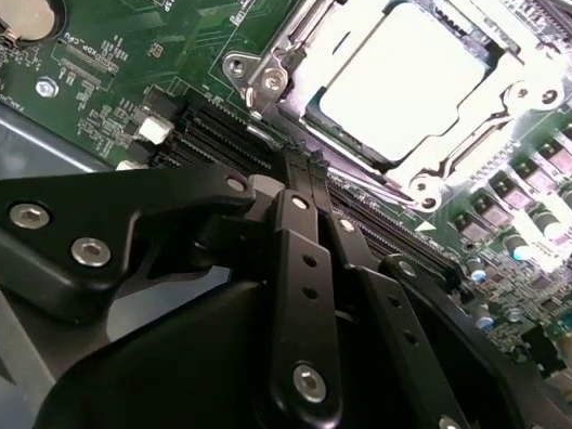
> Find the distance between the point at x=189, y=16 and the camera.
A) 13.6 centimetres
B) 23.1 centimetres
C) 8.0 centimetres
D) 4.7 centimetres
A)
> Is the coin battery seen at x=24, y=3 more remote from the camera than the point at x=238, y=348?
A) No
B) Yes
B)
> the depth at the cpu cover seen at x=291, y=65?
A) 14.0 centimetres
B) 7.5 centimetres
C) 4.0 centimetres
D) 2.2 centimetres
A)
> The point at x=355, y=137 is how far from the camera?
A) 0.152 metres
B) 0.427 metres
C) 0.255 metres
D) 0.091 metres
A)
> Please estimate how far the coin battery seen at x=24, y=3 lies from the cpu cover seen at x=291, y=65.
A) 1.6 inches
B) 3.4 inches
B)
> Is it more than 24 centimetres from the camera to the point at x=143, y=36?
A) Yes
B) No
B)
